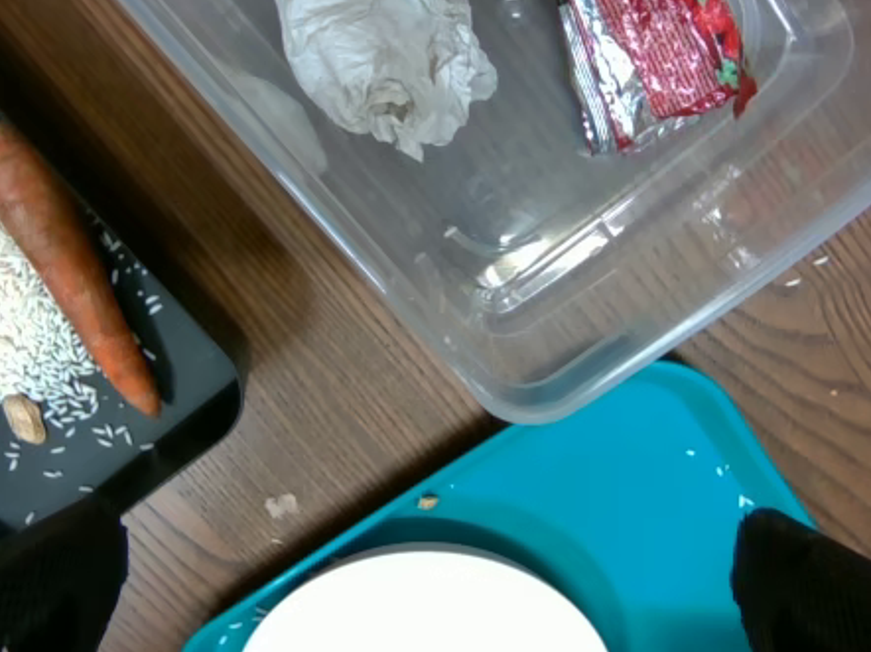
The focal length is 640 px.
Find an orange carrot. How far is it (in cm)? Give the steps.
Location: (28, 195)
Edge pixels: (47, 287), (96, 254)
Size in pixels = √((96 - 47)² + (287 - 254)²) = 59 px
Physical size ≈ 2.2 cm
Distance from the camera = focal length · physical size / size in pixels = 640 · 2.2 / 59 = 23.9 cm
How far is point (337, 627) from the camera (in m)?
0.306
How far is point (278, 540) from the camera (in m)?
0.307
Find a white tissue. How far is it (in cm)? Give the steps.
Location: (393, 67)
Edge pixels: (286, 56), (485, 56)
Size in pixels = 485 - 286 = 199 px
Physical size ≈ 6.8 cm
Distance from the camera = focal length · physical size / size in pixels = 640 · 6.8 / 199 = 21.9 cm
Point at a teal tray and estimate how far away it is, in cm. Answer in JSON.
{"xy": [607, 495], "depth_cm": 30.1}
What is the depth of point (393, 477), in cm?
30.0
